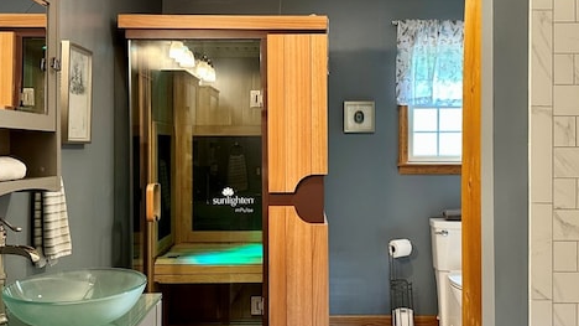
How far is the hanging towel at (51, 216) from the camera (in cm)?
205.3
